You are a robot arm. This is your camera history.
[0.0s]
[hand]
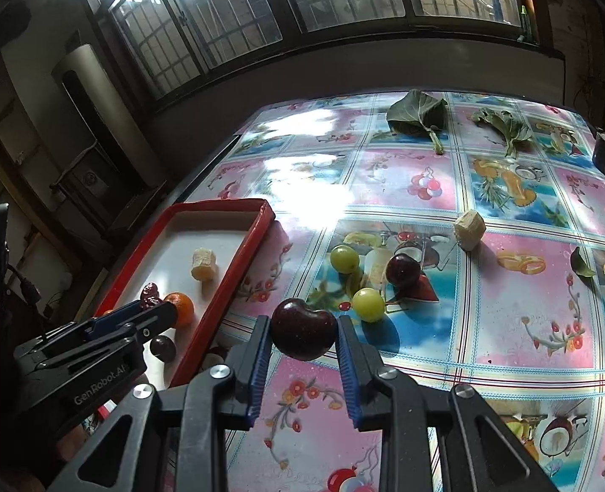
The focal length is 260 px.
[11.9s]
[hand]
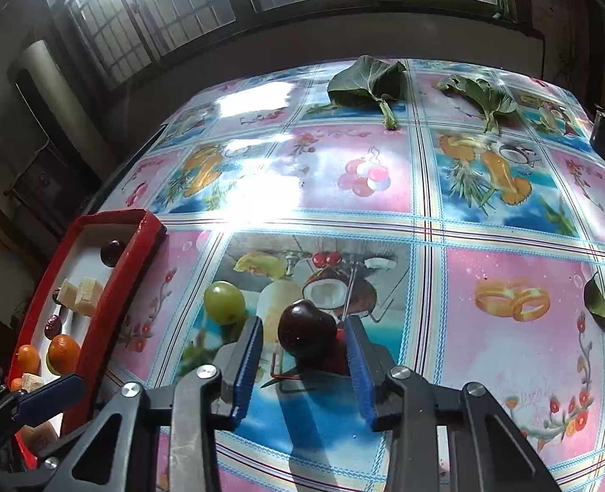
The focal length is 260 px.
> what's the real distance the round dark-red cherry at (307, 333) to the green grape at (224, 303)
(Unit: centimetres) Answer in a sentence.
They're about 5 cm apart.
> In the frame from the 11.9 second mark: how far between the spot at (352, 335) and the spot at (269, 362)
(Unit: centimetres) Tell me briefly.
Best guess: 5 cm.
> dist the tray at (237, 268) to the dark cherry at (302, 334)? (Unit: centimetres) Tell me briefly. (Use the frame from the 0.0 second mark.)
About 15 cm, straight-line.
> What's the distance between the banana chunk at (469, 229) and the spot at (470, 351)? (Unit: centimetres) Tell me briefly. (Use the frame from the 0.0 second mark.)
Looks like 10 cm.
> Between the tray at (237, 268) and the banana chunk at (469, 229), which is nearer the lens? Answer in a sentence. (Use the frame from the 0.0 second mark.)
The banana chunk sits closer.
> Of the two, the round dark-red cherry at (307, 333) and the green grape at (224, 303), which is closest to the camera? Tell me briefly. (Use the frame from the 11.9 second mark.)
Closer: the round dark-red cherry
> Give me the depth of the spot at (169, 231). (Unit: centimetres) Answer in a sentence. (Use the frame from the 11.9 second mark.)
The depth is 22 cm.
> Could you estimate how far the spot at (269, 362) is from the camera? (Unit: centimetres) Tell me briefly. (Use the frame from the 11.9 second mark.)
About 13 cm from the camera.
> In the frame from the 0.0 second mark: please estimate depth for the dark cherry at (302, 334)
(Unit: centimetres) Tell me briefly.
About 11 cm.
